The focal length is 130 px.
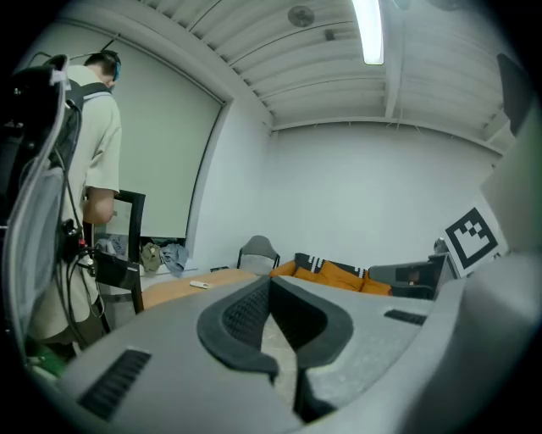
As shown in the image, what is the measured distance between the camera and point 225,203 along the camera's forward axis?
161.2 cm

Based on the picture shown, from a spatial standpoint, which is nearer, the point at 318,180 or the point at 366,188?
the point at 366,188

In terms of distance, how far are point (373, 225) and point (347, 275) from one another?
68.3cm

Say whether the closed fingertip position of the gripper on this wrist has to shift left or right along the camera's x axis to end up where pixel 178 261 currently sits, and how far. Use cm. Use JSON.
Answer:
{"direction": "left", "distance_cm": 96.0}

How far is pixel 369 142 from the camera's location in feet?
4.575

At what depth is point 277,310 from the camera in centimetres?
9.1

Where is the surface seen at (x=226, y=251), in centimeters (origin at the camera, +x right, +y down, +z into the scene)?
(-61.7, 52.4, 171.3)

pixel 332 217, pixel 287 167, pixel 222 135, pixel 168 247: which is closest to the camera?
pixel 168 247

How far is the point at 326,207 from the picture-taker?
1.637 m

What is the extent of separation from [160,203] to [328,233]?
2.015 meters

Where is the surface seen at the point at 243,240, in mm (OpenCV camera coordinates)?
(-424, 414, 1979)

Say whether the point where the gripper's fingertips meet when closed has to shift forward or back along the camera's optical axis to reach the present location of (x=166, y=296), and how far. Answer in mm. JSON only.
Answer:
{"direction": "forward", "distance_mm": 459}

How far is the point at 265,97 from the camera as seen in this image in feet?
5.179

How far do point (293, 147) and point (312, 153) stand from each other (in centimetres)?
38.0

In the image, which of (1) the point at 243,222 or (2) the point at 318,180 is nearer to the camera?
(2) the point at 318,180

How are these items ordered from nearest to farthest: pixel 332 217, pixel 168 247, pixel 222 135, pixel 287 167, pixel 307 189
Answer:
pixel 168 247, pixel 222 135, pixel 332 217, pixel 307 189, pixel 287 167

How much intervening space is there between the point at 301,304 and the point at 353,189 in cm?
182.0

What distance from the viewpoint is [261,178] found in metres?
2.142

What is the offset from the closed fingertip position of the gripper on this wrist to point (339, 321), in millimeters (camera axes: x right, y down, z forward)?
(24, -3, -65)

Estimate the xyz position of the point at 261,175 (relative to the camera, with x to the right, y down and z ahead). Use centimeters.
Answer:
(-15.2, -67.9, 213.0)

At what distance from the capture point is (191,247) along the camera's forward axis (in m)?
1.323

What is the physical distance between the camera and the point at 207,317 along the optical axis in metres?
0.049

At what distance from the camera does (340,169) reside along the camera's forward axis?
1.588 metres

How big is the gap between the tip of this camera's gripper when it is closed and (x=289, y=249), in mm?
1793

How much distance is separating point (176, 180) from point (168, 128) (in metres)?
0.583

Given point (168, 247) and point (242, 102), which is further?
point (242, 102)

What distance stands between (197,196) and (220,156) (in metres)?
0.557
